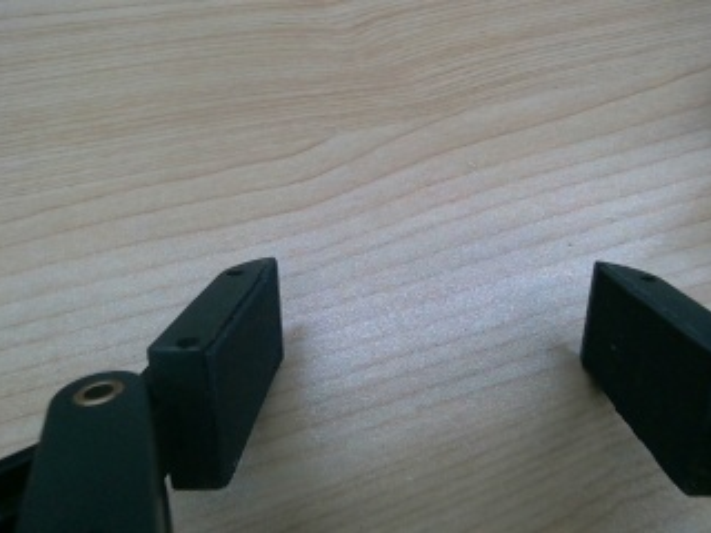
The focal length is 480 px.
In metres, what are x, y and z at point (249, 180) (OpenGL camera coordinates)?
(-0.029, 0.024, -0.135)

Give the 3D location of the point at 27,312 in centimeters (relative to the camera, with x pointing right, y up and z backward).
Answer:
(-7.8, -1.1, -12.0)

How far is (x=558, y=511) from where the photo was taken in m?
0.09

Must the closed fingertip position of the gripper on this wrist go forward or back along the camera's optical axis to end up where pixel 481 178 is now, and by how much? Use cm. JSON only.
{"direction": "forward", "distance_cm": 2.0}

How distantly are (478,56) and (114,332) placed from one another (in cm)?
13.4

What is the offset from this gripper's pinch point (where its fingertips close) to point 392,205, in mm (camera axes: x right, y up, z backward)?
(-7, 24, -17)

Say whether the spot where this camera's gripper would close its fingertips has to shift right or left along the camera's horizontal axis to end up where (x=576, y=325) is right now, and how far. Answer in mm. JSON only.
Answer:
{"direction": "right", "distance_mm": 36}

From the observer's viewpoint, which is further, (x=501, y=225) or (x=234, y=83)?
(x=234, y=83)

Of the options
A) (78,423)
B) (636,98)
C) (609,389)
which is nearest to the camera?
(78,423)

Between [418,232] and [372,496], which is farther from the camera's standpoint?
[418,232]

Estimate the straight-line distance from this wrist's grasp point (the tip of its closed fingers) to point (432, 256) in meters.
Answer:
0.01

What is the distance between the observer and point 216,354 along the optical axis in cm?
6.8

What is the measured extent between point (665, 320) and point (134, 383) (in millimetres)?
76

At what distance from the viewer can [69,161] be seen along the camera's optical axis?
5.59 inches

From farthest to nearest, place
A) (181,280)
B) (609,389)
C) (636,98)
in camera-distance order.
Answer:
(636,98)
(181,280)
(609,389)

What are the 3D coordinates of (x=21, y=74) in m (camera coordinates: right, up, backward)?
(-0.107, 0.062, -0.161)

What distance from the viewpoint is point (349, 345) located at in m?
0.11

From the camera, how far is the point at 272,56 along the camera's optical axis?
0.524ft

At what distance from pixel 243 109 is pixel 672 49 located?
143mm

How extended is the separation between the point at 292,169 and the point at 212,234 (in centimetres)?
2.8

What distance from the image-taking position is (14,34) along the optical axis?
17.0 cm

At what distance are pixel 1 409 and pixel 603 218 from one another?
150 millimetres

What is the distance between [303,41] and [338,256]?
84 mm

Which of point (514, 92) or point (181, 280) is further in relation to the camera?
point (514, 92)

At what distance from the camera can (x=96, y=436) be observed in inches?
2.30

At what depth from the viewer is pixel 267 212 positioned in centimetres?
13.0

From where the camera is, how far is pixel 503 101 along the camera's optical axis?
14.6 centimetres
